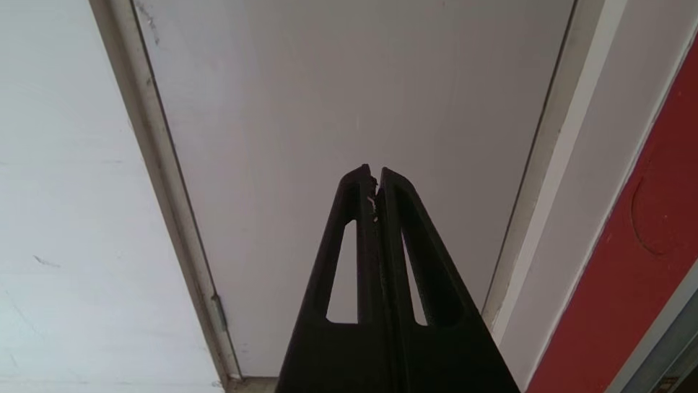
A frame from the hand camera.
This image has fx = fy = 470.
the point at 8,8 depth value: 0.498 meters
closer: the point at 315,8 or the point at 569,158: The point at 315,8
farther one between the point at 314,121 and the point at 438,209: The point at 438,209
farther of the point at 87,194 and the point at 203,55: The point at 87,194
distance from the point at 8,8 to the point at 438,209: 0.598 meters
